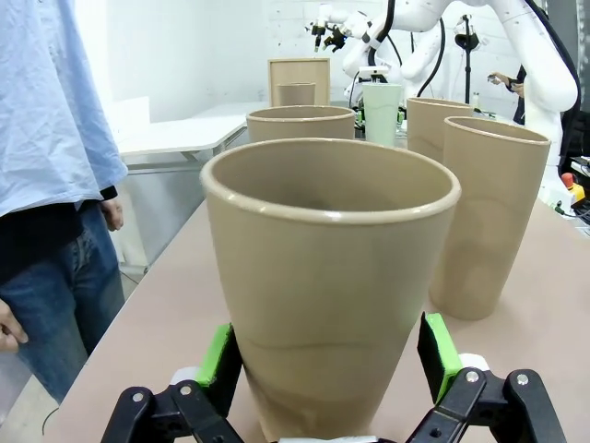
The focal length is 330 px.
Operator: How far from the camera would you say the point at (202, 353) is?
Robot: 0.243 m.
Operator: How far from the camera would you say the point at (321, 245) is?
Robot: 0.069 m.
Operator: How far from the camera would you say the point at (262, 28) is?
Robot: 3.062 m.
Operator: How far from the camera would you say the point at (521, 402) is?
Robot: 0.068 m.
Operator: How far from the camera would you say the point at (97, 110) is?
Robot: 0.454 m.
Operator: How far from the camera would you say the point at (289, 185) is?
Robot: 0.129 m.
